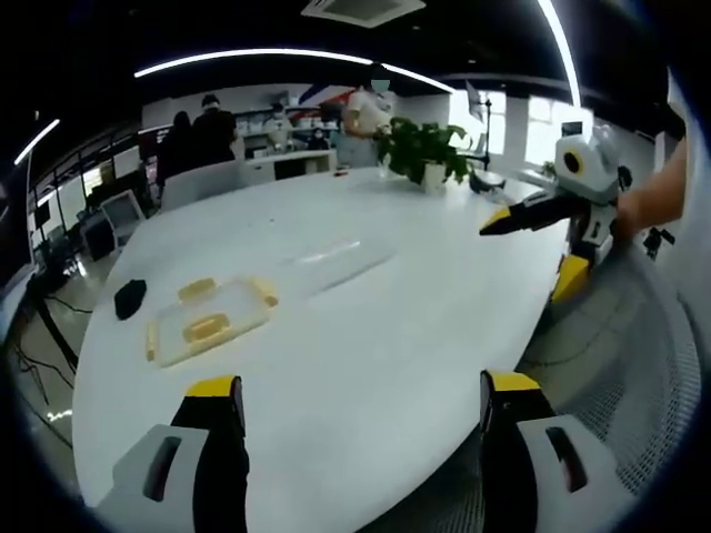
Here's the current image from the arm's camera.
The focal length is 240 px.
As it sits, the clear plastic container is 3 cm tall.
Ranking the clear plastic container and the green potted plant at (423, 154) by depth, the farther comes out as the green potted plant.
